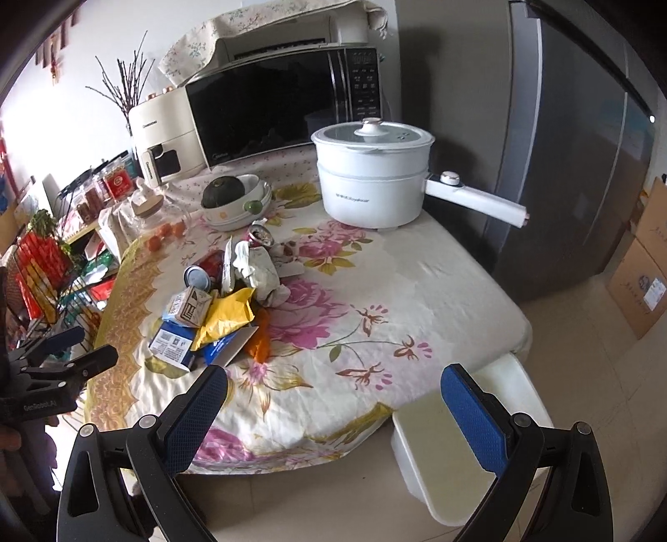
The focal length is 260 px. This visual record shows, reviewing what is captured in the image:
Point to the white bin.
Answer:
(457, 450)

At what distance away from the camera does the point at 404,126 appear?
452mm

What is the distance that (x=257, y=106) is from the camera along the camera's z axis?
453 millimetres

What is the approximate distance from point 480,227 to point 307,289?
43.0cm

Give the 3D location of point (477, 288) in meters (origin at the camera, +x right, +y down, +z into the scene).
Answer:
(0.230, -0.007, 0.370)

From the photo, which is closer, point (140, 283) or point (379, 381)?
point (379, 381)

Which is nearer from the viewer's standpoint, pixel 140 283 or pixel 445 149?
pixel 140 283

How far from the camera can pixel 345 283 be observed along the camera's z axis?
40.5 cm

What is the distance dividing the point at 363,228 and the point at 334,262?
0.374 feet

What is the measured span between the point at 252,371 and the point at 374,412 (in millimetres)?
166

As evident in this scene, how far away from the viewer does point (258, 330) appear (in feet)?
1.090

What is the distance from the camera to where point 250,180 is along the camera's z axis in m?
0.552

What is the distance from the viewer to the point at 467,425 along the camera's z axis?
0.079 metres

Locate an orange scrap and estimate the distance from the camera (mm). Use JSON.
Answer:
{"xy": [262, 339], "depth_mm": 330}

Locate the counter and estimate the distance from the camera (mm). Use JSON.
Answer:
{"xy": [374, 317], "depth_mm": 355}

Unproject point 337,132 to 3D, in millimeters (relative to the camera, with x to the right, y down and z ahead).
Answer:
(4, -321, 442)

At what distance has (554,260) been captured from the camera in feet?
1.714

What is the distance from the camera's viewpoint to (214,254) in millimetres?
390

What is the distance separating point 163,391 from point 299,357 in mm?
219
